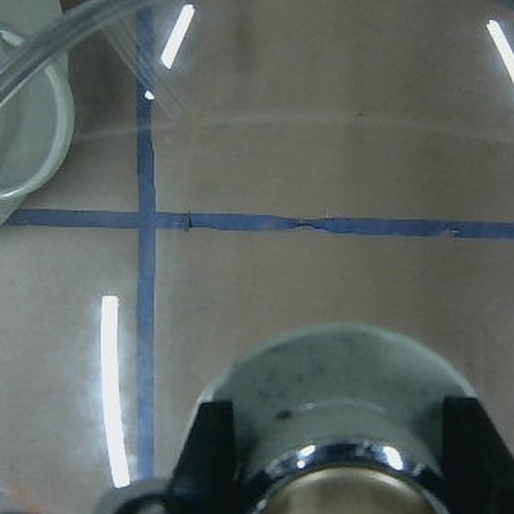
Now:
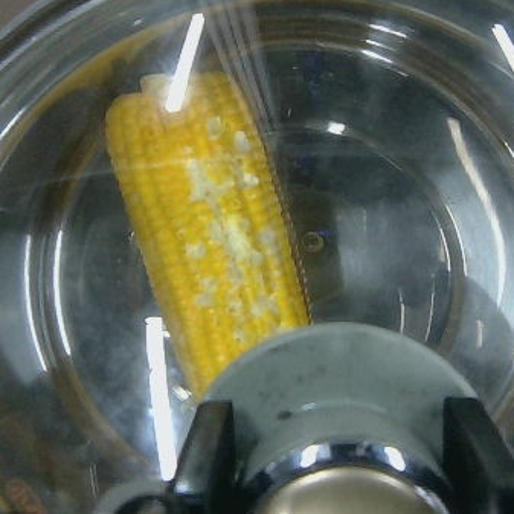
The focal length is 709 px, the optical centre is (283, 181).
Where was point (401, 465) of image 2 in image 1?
moved
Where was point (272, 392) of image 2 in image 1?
moved
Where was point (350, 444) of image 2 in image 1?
moved
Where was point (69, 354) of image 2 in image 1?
out of view
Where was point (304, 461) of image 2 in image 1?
moved
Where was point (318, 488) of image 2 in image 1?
moved
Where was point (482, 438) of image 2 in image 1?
on the gripper
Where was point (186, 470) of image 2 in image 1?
on the gripper
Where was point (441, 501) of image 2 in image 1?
moved
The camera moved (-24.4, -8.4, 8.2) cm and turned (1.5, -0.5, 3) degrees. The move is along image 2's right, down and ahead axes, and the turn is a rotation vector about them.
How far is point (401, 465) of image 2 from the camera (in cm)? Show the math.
Match in image 1: it moved, so can't triangulate
Depth ≈ 12.8 cm
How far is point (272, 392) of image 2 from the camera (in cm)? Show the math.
Match in image 1: it moved, so can't triangulate
Depth ≈ 14.7 cm
